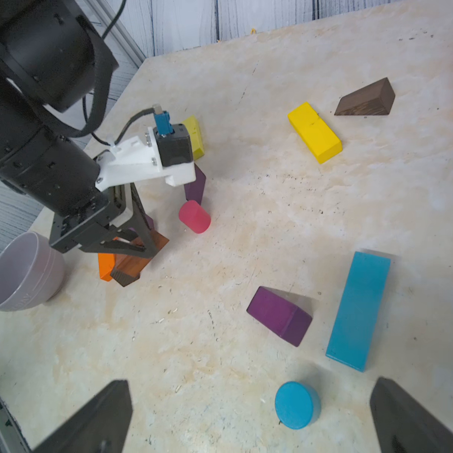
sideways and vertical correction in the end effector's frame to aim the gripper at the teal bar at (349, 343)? Right: 76 mm; down: 71 mm
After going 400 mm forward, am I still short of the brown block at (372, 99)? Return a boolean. False
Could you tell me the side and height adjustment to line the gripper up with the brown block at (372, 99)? Right: 131 mm; up: 93 mm
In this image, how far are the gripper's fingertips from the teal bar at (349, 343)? 135 mm
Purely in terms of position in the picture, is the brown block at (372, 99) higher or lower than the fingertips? Higher
